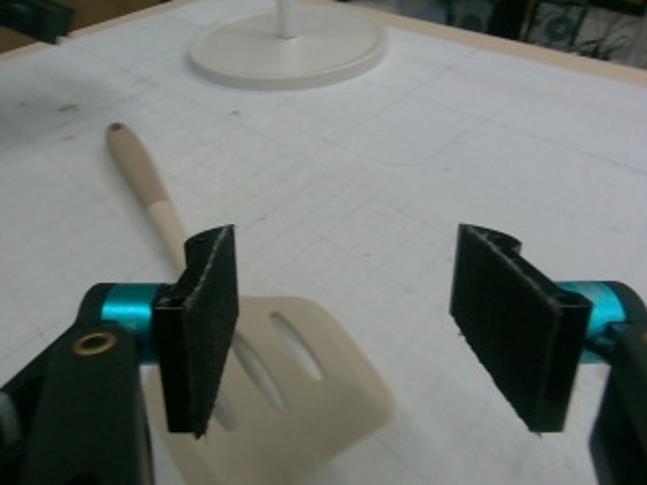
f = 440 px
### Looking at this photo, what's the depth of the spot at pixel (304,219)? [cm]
26.7

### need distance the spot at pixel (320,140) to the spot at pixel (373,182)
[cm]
6.4

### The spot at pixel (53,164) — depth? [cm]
31.8

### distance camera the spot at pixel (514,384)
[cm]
8.2

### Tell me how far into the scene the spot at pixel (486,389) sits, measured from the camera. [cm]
18.7

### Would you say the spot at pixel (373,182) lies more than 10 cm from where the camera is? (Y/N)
Y

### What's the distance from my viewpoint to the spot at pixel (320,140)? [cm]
33.1

